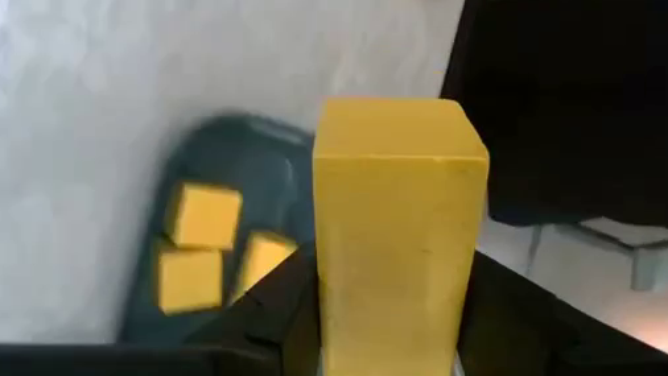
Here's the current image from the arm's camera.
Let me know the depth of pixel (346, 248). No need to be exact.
83 mm

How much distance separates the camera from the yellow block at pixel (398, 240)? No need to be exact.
82 mm

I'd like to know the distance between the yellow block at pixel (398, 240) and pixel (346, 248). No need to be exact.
10 mm

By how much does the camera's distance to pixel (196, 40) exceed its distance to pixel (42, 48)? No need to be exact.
36 mm

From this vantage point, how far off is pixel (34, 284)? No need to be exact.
210 mm

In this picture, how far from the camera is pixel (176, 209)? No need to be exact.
216 mm

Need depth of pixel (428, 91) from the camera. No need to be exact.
329 mm

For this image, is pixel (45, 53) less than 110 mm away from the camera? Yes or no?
no

